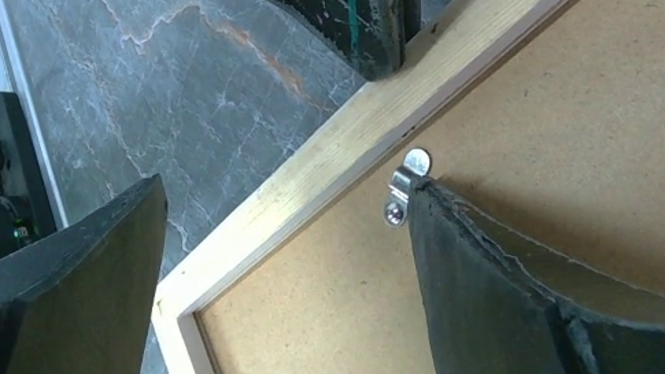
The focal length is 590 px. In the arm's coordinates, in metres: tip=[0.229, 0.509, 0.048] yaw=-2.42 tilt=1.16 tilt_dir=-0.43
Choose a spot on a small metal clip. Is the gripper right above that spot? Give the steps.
Small metal clip: at (417, 160)
Spot straight below the gripper: (331, 189)
Error right in the picture: about 0.022 m
Error up in the picture: about 0.007 m
Picture right, in the arm's axes = (cos(yaw), sin(yaw)) = (cos(-2.42), sin(-2.42)) = (-0.751, -0.661)
Picture up, in the arm's axes = (-sin(yaw), cos(yaw)) = (0.661, -0.751)
Move = error right * picture right + error up * picture up = 0.022 * (-0.751, -0.661) + 0.007 * (0.661, -0.751) = (-0.012, -0.020) m
New position = tip + move = (0.229, 0.509) + (-0.012, -0.020) = (0.217, 0.489) m
Distance to move = sqrt((-0.012)^2 + (-0.020)^2) = 0.023 m
Lined up (within 0.02 m)? 0.023 >= 0.02, so no
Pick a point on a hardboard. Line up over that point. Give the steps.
Hardboard: at (664, 137)
Spot straight below the gripper: (331, 189)
Error right in the picture: about 0.078 m
Error up in the picture: about 0.010 m
Picture right, in the arm's axes = (cos(yaw), sin(yaw)) = (cos(-2.42), sin(-2.42)) = (-0.751, -0.661)
Picture up, in the arm's axes = (-sin(yaw), cos(yaw)) = (0.661, -0.751)
Move = error right * picture right + error up * picture up = 0.078 * (-0.751, -0.661) + 0.010 * (0.661, -0.751) = (-0.052, -0.059) m
New position = tip + move = (0.229, 0.509) + (-0.052, -0.059) = (0.177, 0.450) m
Distance to move = sqrt((-0.052)^2 + (-0.059)^2) = 0.079 m
Lined up before the move (within 0.02 m)? 0.079 >= 0.02, so no
